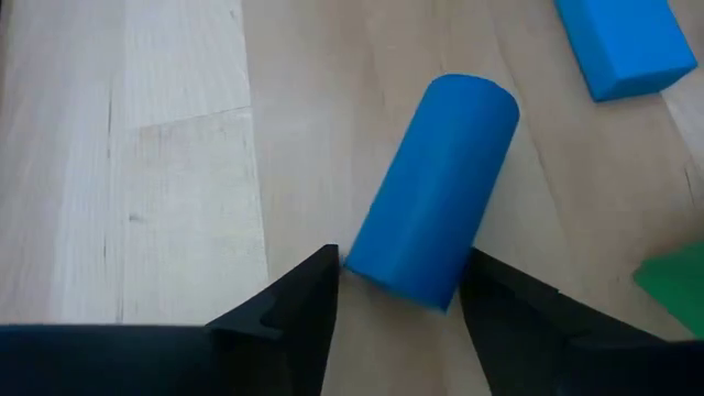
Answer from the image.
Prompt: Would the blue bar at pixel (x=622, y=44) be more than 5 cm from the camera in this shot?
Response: Yes

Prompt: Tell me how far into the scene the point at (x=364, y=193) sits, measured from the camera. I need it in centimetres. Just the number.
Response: 11.4

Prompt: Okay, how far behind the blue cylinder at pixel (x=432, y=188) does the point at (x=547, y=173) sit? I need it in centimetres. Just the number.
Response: 2.5

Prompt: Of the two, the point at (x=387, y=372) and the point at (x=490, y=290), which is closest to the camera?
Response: point at (x=490, y=290)

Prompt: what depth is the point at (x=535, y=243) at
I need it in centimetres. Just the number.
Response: 10.7

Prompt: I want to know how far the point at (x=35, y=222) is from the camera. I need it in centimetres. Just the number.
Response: 11.7

